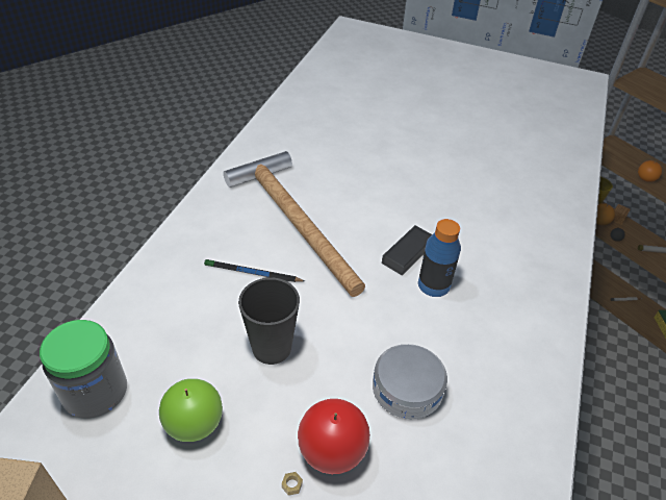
- Where along the depth axis is the pencil at 252,271, counting from the camera, in cm?
- Approximately 82.4 cm.
- What's the camera's distance to the bottle at 440,258, in cm?
- Approximately 76.1 cm.
- Need depth of the block at 406,250 from the camera. Give it in cm.
- Approximately 84.6 cm.
- Estimate the camera's range to the spot at pixel 376,213. Give it in cm.
- Approximately 92.7 cm.
- depth from camera for the jar at 83,368
Give it in cm.
- Approximately 60.9 cm.
- What distance separates the spot at pixel 277,492 from the camera, in cm?
- Approximately 62.2 cm.
- Out of the spot at pixel 14,218 and the spot at pixel 32,474, which is closer in?
- The spot at pixel 32,474.
- What depth does the camera see the spot at pixel 187,394 at, in cm?
- Approximately 62.6 cm.
